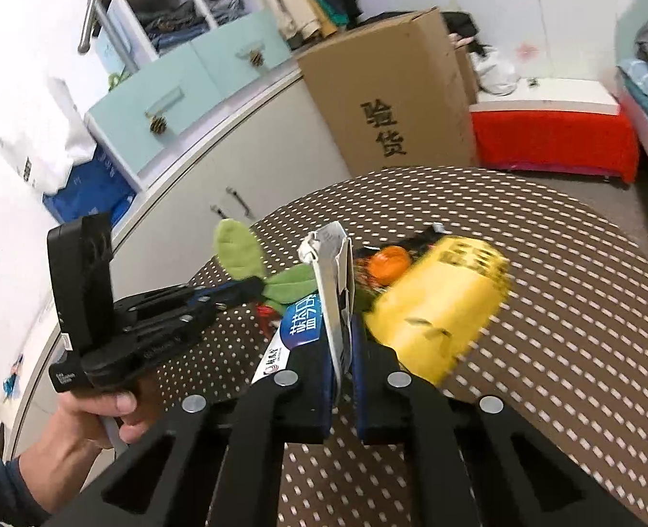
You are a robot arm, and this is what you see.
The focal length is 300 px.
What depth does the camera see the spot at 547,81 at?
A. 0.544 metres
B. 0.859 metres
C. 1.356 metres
B
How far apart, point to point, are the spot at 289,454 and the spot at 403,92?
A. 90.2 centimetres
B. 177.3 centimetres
A
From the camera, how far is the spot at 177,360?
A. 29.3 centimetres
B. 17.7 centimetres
A
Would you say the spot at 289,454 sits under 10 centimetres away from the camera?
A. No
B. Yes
A
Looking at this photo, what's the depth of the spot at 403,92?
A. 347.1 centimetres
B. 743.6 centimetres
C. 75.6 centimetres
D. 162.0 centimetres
C
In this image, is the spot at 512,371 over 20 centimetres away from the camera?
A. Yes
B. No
B
